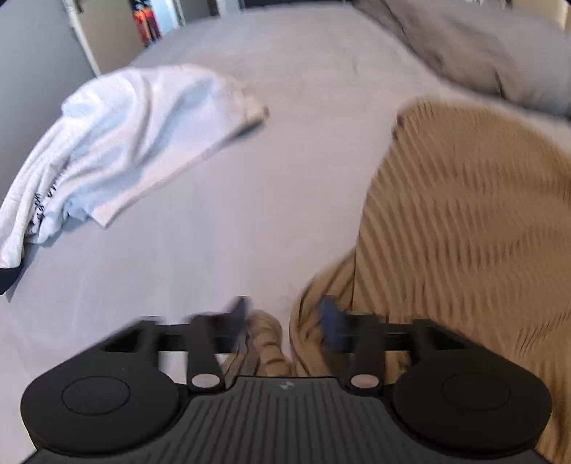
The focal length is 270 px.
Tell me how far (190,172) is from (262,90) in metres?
0.214

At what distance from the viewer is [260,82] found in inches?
17.54

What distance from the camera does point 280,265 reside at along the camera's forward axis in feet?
0.804

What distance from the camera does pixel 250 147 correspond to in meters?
0.338

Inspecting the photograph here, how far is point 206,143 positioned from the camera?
309 mm

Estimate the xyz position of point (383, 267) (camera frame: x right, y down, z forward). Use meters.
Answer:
(0.083, 0.030, 0.218)

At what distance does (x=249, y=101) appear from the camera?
348 millimetres

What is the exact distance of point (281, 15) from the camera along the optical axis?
806 millimetres

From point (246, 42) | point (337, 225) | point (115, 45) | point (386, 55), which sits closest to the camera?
point (337, 225)

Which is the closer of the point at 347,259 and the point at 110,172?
the point at 347,259

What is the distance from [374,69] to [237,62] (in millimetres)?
301

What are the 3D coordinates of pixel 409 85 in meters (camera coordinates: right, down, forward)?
(0.230, -0.278, 0.416)

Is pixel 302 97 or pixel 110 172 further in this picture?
pixel 302 97

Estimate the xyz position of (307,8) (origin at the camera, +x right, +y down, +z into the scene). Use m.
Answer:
(0.085, -0.971, 0.870)

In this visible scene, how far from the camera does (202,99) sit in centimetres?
29.0

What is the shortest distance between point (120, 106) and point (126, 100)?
0.010 metres

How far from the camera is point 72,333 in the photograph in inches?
8.66

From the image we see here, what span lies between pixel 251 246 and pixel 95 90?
33.2 cm

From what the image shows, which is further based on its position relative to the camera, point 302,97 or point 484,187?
point 302,97

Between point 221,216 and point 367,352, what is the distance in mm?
234

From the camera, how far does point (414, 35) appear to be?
509 mm

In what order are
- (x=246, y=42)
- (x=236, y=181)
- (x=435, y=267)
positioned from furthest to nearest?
(x=246, y=42) → (x=236, y=181) → (x=435, y=267)

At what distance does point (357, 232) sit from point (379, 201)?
0.041 meters
